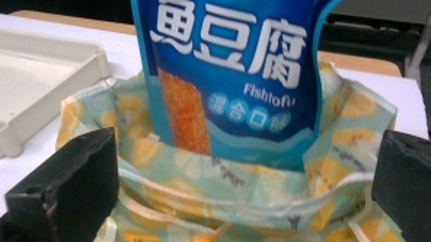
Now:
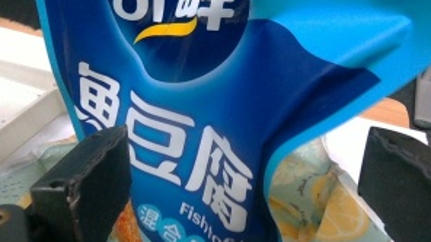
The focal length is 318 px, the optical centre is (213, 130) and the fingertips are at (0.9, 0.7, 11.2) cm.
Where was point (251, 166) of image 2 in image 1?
[305, 26]
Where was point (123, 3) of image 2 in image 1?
out of view
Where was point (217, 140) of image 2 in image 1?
[275, 25]
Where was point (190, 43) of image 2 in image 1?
out of view
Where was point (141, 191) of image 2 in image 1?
[213, 82]
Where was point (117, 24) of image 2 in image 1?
out of view
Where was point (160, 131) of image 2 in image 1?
[230, 29]
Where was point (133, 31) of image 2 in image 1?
out of view
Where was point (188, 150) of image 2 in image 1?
[251, 42]
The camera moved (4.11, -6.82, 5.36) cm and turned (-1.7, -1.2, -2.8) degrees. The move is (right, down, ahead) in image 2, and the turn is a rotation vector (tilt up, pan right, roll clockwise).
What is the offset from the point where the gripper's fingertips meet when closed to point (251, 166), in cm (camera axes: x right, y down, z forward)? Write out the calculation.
In image 1: (305, 26)
Lens distortion: small
Without the rotation = (305, 26) rotated by (1.7, 1.2, 2.8) degrees = (319, 20)
Shift in y = 20 - 166 = -146 px
Pixels from centre = 20 - 130 = -110 px
Depth = (focal length * move down - pixels from centre * move ahead) / shift = (318 * (-6.82) - (-110) * 5.36) / (-146) = (-2168.76 - (-589.6)) / (-146) = -1579.16 / (-146) = 10.8 cm
Right of the camera = (x - centre x) * depth / focal length = (251 - 213) * 10.8 / 318 = 1.3 cm
Down from the camera = (y - centre y) * depth / focal length = (166 - 130) * 10.8 / 318 = 1.2 cm
From the fingertips = (right, down, depth) - fingertips = (1.3, 1.2, 10.8) - (0.9, 0.7, 11.2) = (0.4, 0.5, -0.4) cm
Would closing now pinch that exact spot? yes
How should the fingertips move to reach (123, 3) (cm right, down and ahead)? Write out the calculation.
In image 1: out of view, so can't triangulate
Estimated depth ≈ 13.0 cm
Right of the camera = (x - centre x) * depth / focal length = (123 - 213) * 13.0 / 318 = -3.7 cm
Down from the camera = (y - centre y) * depth / focal length = (3 - 130) * 13.0 / 318 = -5.2 cm
From the fingertips = (right, down, depth) - fingertips = (-3.7, -5.2, 13.0) - (0.9, 0.7, 11.2) = (-4.6, -5.9, 1.8) cm
Would closing now pinch that exact spot? no
